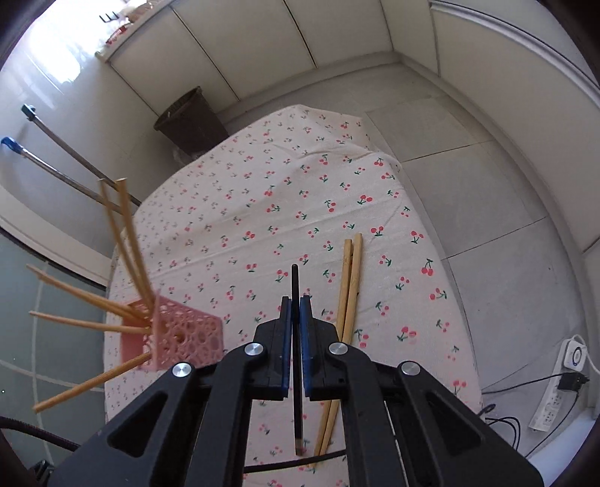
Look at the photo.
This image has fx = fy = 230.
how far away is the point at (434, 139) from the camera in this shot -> Maybe 55 cm.
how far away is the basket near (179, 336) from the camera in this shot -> Maybe 19 cm.
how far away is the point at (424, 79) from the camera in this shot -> Maybe 69 cm.
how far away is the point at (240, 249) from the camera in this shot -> Maybe 30 cm.
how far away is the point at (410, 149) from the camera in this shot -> Maybe 57 cm.
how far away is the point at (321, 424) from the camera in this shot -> Maybe 17 cm.
